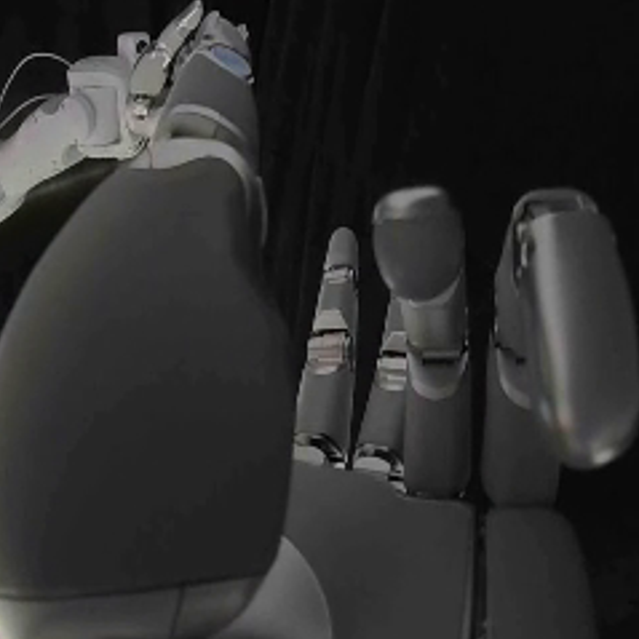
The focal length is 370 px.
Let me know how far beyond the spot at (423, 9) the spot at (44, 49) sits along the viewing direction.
0.259 meters.

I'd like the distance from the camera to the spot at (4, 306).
1.090 meters.

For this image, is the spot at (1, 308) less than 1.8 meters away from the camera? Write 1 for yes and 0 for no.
1

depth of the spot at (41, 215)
1.029 meters.

